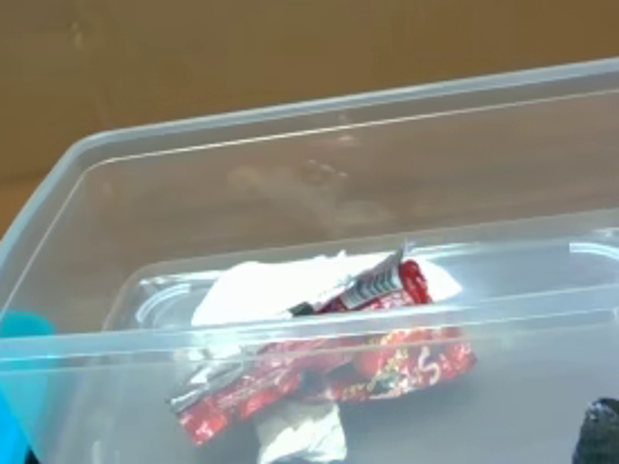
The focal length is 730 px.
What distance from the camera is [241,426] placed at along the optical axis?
28.2 cm

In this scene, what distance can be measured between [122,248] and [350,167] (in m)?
0.145

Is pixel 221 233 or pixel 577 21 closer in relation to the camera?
pixel 221 233

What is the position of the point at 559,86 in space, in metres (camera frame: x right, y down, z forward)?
(0.130, -0.077, 0.397)

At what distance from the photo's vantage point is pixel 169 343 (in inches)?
9.82

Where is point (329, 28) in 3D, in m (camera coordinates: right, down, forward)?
(0.015, -0.167, 0.594)

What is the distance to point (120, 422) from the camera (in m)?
0.280

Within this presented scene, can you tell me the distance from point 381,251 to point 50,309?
0.200m

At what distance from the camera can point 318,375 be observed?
263 mm

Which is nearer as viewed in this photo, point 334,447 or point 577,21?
point 334,447

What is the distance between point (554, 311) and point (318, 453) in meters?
0.108

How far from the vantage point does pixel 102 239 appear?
1.369 feet

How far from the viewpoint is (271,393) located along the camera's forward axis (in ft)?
0.880

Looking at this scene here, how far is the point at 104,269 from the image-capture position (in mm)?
420

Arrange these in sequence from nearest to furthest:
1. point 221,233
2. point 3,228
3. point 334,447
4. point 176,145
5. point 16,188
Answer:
1. point 334,447
2. point 176,145
3. point 221,233
4. point 3,228
5. point 16,188

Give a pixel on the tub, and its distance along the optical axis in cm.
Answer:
(185, 284), 44.8 cm

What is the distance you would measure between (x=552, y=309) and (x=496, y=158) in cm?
18.9

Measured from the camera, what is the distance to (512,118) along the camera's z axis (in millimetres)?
406
